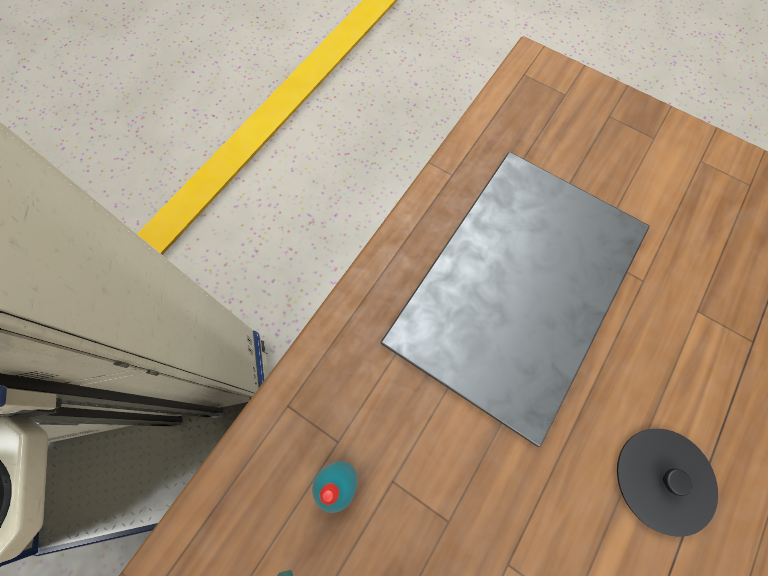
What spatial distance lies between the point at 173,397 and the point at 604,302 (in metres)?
1.041

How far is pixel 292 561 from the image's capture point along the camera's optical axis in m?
0.710

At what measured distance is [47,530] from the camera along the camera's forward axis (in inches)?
51.92

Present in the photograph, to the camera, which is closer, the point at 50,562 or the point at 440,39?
the point at 50,562

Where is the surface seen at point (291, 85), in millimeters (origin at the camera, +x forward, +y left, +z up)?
(2106, 472, 1033)

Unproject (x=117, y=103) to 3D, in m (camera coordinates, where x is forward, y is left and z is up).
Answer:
(2.082, 1.344, 0.930)

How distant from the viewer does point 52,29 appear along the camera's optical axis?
223.9 cm

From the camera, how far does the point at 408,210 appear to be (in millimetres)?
940

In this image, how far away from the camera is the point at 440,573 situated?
2.322 ft

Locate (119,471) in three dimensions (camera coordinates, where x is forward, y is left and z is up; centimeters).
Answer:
(137.9, 88.3, -61.3)

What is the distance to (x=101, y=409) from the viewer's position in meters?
1.001

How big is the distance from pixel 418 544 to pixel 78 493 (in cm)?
125.8

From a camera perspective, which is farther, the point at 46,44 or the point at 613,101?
the point at 46,44

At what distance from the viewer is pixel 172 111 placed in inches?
81.52

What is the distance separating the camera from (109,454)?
1396 millimetres

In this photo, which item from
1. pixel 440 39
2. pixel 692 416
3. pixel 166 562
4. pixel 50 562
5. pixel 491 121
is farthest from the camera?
pixel 440 39

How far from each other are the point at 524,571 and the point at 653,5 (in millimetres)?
2989

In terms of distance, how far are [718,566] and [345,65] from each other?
7.726 feet

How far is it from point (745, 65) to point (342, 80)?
2176mm

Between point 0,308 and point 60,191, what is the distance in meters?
0.212

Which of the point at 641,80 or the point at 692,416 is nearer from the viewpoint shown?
the point at 692,416

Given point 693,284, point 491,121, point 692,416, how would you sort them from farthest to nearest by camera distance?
point 491,121, point 693,284, point 692,416

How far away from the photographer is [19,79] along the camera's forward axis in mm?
2122
